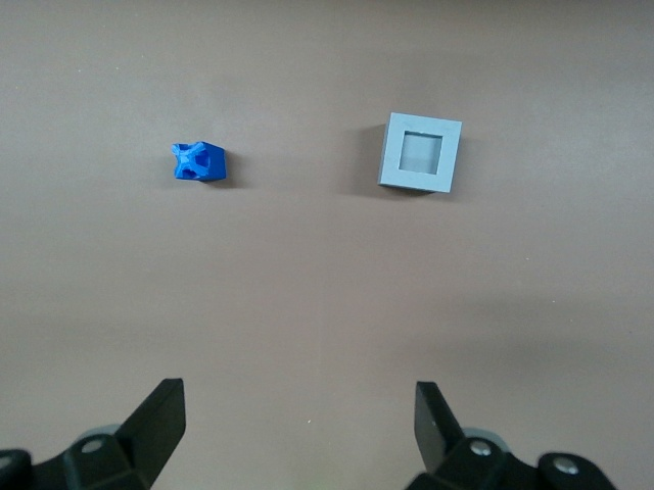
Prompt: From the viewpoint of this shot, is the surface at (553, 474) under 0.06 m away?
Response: No.

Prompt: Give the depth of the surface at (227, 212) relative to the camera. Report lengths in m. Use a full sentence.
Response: In this image, the depth of the surface at (227, 212) is roughly 0.605 m.

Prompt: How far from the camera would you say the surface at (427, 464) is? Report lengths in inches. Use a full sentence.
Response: The surface at (427, 464) appears at a camera distance of 4.8 in.

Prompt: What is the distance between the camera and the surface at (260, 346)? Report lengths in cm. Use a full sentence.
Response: From where the picture was taken, the surface at (260, 346) is about 63.1 cm away.

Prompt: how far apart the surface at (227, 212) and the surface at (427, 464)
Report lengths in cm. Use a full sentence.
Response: The distance separating the surface at (227, 212) and the surface at (427, 464) is roughly 53.2 cm.

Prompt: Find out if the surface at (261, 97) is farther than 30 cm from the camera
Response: Yes.

